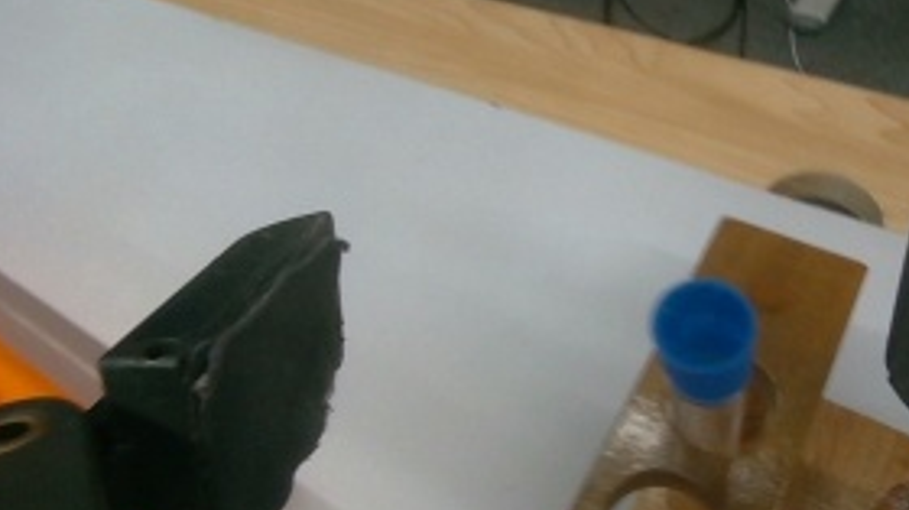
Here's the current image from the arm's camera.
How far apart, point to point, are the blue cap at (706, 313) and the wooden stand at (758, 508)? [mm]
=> ~44 mm
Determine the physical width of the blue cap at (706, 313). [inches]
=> I'd put it at 0.6 in.
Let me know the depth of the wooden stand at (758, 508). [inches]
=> The depth is 5.1 in.
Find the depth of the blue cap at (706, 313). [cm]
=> Approximately 11.1 cm.
